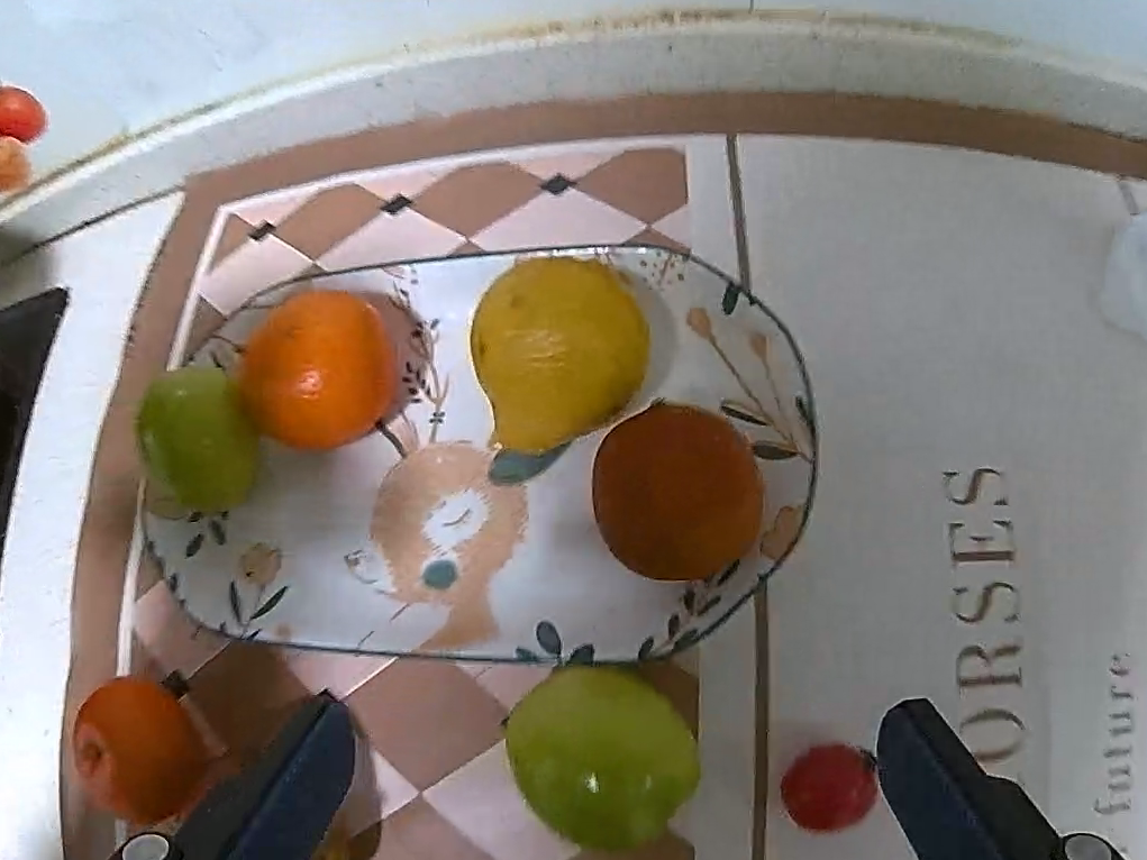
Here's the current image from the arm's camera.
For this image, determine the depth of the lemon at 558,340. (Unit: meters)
~0.210 m
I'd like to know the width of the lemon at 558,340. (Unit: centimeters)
~5.8 cm
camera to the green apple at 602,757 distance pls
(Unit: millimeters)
~188 mm
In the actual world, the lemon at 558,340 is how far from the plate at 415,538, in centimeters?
~9.8 cm
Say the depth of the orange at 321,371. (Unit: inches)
~9.1 in
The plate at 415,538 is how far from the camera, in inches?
~10.1 in
